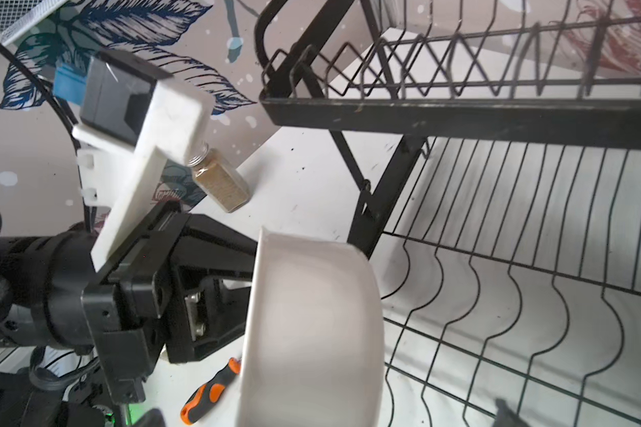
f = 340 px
Vertical direction of the white bowl at pixel (312, 341) from the dish rack at pixel (557, 230) in the frame: down
To reach the dish rack at pixel (557, 230), the white bowl at pixel (312, 341) would have to move horizontally in the image, toward the right.
Compared with the white bowl at pixel (312, 341), the dish rack at pixel (557, 230) is, in distance from the camera, farther.
